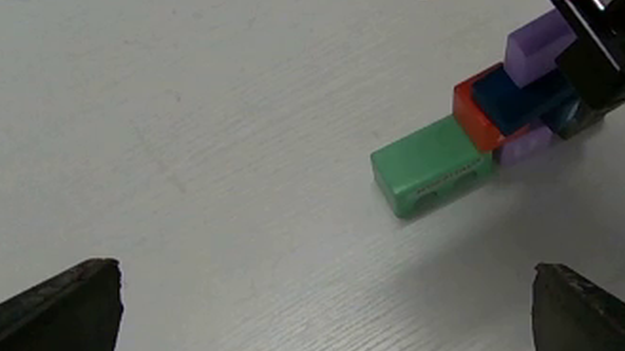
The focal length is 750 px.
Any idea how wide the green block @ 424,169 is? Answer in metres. Something like 0.054 m.
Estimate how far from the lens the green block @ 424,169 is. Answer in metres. The depth is 0.396 m.
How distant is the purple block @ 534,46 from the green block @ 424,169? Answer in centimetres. The distance is about 9.4 cm.
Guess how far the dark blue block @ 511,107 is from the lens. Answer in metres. Depth: 0.354 m.
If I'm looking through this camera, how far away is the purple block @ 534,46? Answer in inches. 13.1 in.
